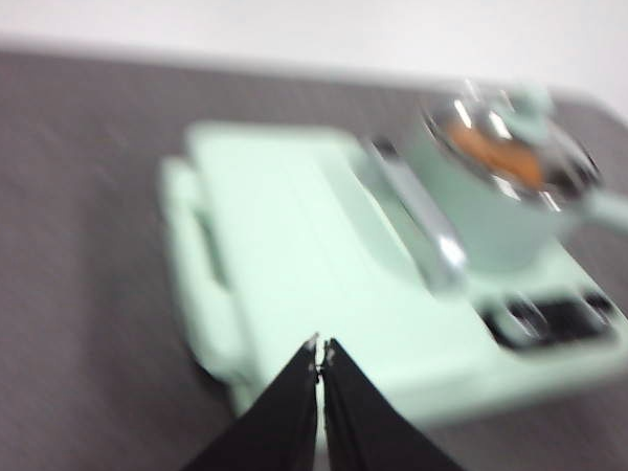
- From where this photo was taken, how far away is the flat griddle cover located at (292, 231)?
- 34.4 centimetres, roughly.
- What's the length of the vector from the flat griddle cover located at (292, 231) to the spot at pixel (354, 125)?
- Close to 36.6 centimetres.
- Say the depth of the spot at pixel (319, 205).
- Maybe 37.6 centimetres.
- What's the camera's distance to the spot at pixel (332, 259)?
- The depth is 33.3 centimetres.
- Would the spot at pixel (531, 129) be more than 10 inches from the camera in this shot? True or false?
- true
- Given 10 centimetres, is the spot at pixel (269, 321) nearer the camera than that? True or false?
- false
